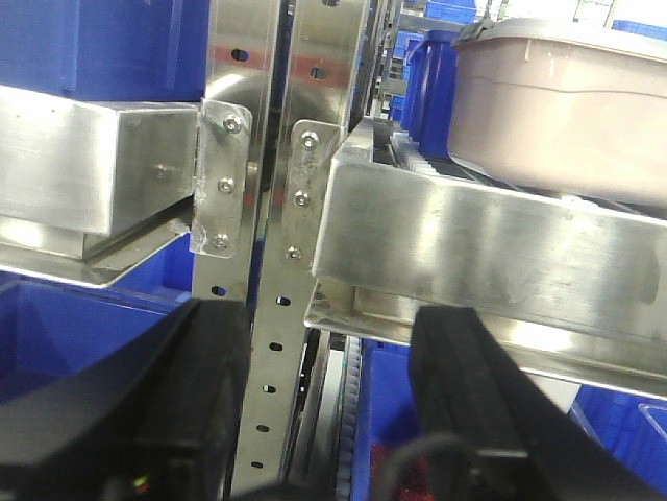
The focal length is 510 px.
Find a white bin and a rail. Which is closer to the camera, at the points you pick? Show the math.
White bin: at (563, 104), depth: about 48.3 cm
Rail: at (500, 252), depth: about 27.4 cm
Depths: 27.4 < 48.3
Answer: rail
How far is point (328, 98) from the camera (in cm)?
37.7
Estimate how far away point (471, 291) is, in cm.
28.3
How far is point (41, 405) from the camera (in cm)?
6.9
